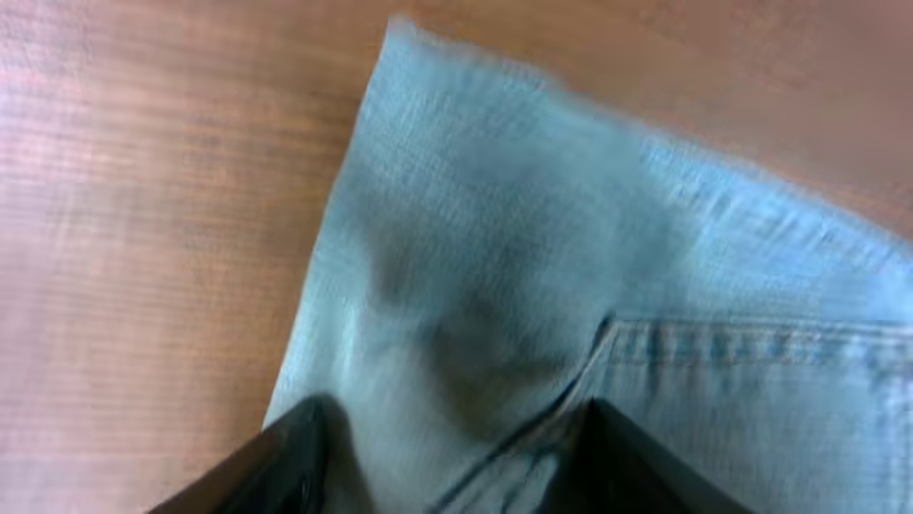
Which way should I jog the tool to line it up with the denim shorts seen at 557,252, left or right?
right

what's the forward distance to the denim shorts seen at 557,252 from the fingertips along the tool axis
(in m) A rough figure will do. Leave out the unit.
0.03

